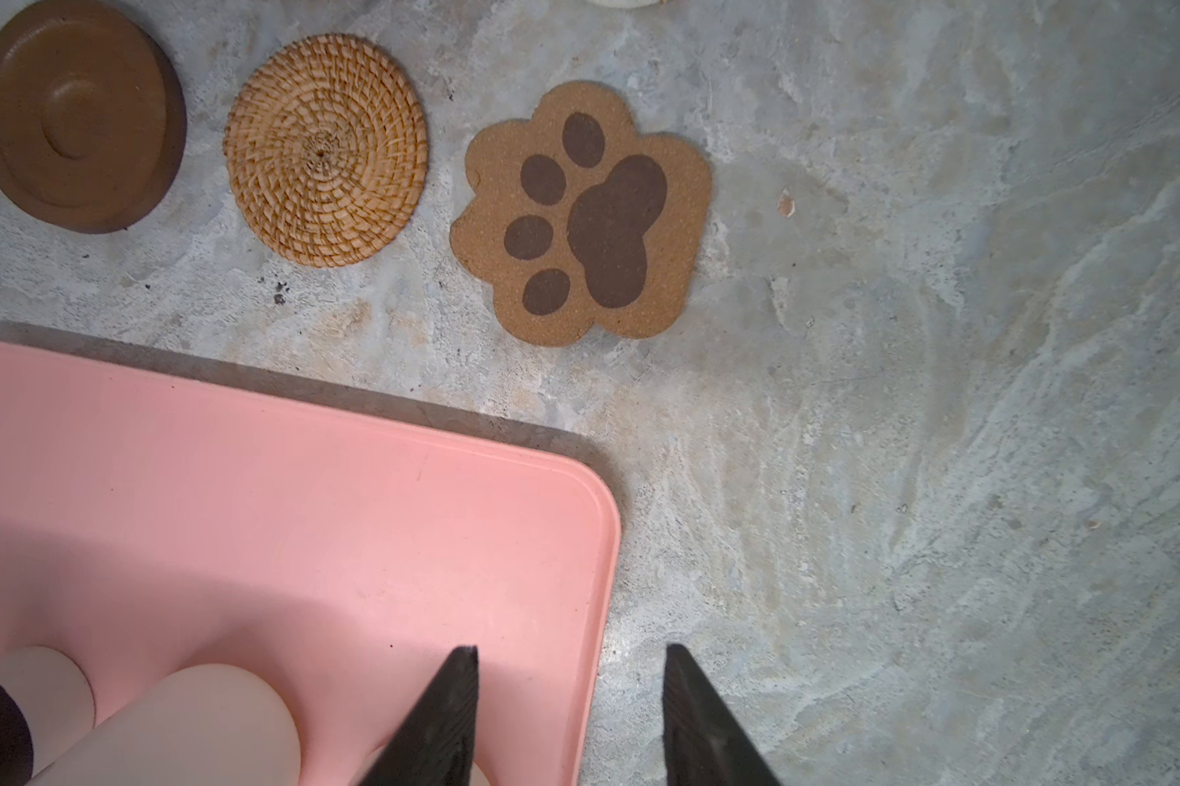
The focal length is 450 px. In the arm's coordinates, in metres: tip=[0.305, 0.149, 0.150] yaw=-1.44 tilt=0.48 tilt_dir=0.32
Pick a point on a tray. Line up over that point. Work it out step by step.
Tray: pixel (179, 523)
Spot straight below the gripper: (581, 523)
Error right in the picture ≈ -0.222 m
Error up in the picture ≈ -0.002 m
Picture right, in the arm's axes = (cos(yaw), sin(yaw)) = (cos(-1.44), sin(-1.44)) = (0.130, -0.991)
Picture up, in the arm's axes = (-sin(yaw), cos(yaw)) = (0.991, 0.130)
Move = error right * picture right + error up * picture up = -0.222 * (0.130, -0.991) + (-0.002) * (0.991, 0.130) = (-0.031, 0.220) m
Goal = tip + move = (0.305, 0.149) + (-0.031, 0.220) = (0.274, 0.369) m
Distance to move = sqrt((-0.031)^2 + 0.220^2) = 0.222 m
Lined up before moving (within 0.02 m)? 0.222 >= 0.02, so no
